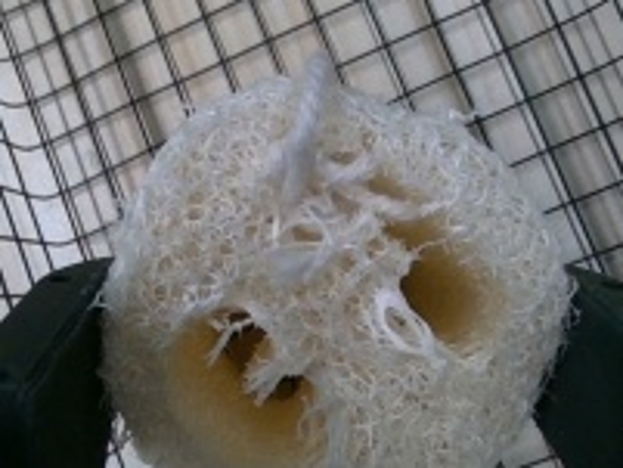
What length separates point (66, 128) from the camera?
17.4cm

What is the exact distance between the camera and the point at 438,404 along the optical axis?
8.1 centimetres

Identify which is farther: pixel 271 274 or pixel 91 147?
pixel 91 147

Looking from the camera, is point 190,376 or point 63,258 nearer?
point 190,376

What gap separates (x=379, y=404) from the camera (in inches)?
3.14

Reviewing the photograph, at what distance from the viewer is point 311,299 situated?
0.258ft

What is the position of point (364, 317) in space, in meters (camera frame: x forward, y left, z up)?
(0.079, -0.006, -0.010)

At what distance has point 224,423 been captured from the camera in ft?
0.266

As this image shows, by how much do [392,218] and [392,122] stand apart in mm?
12

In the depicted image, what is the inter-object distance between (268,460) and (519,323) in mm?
35

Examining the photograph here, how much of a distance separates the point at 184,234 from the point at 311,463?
0.103 ft

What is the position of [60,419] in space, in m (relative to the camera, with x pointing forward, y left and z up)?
(0.071, 0.027, -0.020)

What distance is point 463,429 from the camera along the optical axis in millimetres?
82

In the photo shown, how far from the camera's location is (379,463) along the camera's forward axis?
80 millimetres

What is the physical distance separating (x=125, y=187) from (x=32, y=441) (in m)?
0.114

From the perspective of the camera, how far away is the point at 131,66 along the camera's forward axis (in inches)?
6.84

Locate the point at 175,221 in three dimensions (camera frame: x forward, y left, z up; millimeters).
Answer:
(78, 16, 1)

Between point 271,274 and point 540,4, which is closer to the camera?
point 271,274

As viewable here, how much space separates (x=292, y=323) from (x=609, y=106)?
0.118 metres

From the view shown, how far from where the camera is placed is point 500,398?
0.277 feet

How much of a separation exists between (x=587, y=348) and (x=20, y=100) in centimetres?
15.2
